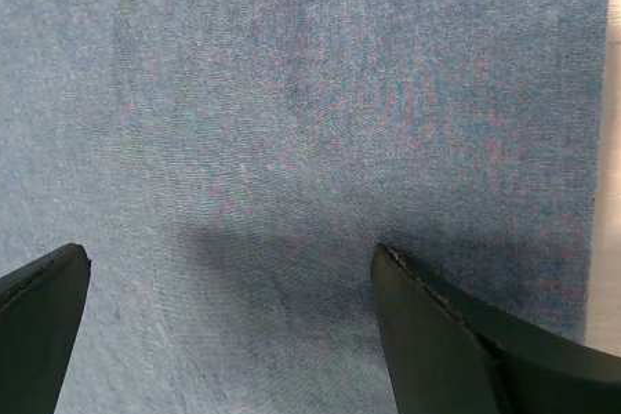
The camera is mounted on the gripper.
fingertips to the blue cloth located at column 227, row 75 along approach axis ... 4cm
